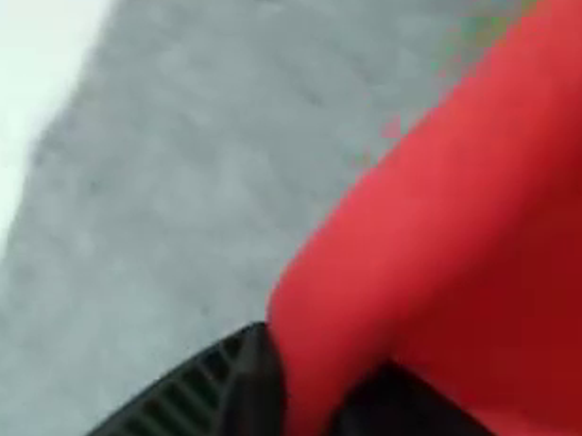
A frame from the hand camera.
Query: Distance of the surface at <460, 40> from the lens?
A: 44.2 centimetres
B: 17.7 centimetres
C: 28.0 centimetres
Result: C: 28.0 centimetres
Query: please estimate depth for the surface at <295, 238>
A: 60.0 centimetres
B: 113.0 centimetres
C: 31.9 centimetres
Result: C: 31.9 centimetres
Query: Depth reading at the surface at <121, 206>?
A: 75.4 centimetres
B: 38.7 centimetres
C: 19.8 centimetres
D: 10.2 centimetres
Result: B: 38.7 centimetres
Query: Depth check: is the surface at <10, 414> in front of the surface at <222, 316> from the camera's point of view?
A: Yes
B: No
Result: B: No
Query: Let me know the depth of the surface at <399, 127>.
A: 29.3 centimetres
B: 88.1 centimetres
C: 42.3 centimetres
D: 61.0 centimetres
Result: A: 29.3 centimetres
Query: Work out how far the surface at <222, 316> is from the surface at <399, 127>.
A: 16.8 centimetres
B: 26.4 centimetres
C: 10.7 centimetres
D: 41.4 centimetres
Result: C: 10.7 centimetres
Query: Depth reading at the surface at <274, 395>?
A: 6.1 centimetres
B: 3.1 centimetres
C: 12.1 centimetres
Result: C: 12.1 centimetres
